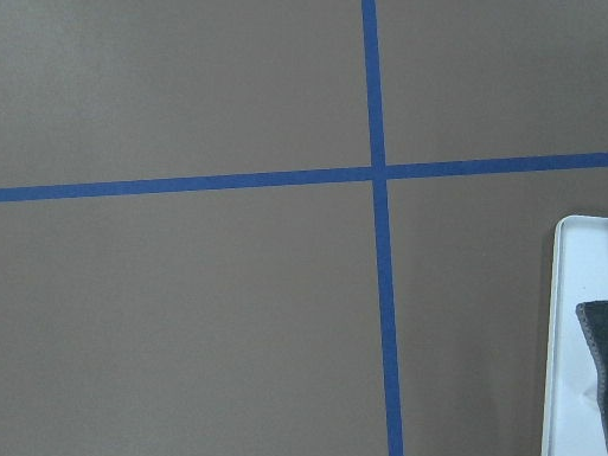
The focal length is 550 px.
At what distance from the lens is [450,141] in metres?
0.384

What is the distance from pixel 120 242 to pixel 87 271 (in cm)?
3.2

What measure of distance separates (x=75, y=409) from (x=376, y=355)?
0.214 meters

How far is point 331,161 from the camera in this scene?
1.280 feet

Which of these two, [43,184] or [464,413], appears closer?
[464,413]

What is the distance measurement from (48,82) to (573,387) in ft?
1.411

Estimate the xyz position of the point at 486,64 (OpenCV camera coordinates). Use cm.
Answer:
(12.9, -11.6, 38.6)

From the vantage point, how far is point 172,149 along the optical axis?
15.80 inches

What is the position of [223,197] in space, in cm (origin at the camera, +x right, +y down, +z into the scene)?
(-5.8, -2.2, 39.5)

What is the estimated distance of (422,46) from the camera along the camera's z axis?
0.391 m

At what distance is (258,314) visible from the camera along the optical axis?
0.385 m

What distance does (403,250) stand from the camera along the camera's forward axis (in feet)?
1.247

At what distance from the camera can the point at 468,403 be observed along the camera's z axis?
1.204 ft

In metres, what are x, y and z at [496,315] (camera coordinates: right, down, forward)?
(0.129, 0.059, 0.371)

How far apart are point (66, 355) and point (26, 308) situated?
46 millimetres

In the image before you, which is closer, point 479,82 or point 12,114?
point 479,82

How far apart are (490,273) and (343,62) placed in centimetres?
18.1

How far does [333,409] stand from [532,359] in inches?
5.39

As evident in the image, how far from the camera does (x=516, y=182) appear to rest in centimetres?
37.7

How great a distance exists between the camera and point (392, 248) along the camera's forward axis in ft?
1.249

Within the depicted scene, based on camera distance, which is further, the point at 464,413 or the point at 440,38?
the point at 440,38
